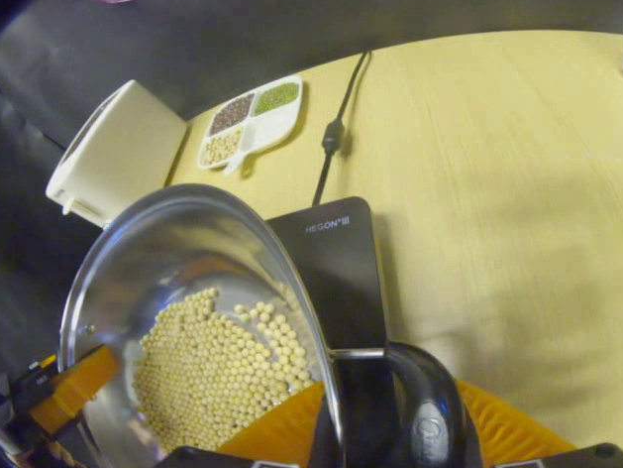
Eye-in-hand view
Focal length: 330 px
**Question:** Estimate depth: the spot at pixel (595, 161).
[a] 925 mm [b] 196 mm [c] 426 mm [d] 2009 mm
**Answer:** b

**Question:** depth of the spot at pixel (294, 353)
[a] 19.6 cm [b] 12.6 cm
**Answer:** a

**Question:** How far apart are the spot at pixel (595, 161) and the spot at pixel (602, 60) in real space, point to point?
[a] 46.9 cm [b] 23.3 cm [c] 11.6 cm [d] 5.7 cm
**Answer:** b

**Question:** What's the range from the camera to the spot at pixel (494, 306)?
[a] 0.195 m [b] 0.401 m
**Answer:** a

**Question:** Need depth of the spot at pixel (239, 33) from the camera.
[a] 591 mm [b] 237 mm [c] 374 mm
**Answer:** c

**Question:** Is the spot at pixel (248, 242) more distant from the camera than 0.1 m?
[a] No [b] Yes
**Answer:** b

